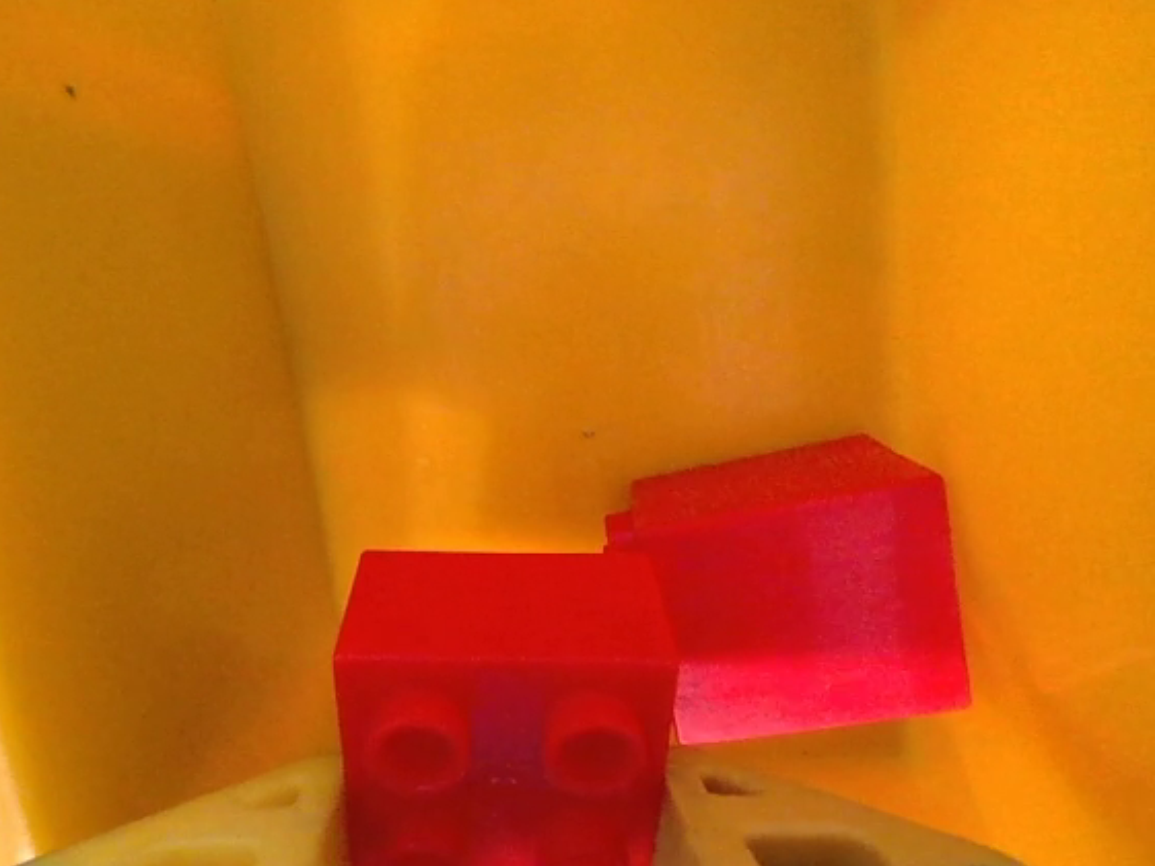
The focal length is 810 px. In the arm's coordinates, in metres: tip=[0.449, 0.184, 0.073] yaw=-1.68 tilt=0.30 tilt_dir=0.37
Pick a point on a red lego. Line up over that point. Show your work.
Red lego: at (507, 681)
Going straight down, the gripper lands at: (499, 794)
Gap right in the image ~ 0.003 m
Gap up in the image ~ 0.019 m
Image right, in the arm's axes = (cos(yaw), sin(yaw)) = (cos(-1.68), sin(-1.68)) = (-0.109, -0.994)
Image up, in the arm's axes = (-sin(yaw), cos(yaw)) = (0.994, -0.109)
Move = gap right * image right + gap up * image up = 0.003 * (-0.109, -0.994) + 0.019 * (0.994, -0.109) = (0.019, -0.005) m
Goal = tip + move = (0.449, 0.184) + (0.019, -0.005) = (0.468, 0.179) m
Distance to move = sqrt(0.019**2 + (-0.005)**2) = 0.01965 m
Lined up before moving (within 0.02 m)? 0.01965 < 0.02, so yes
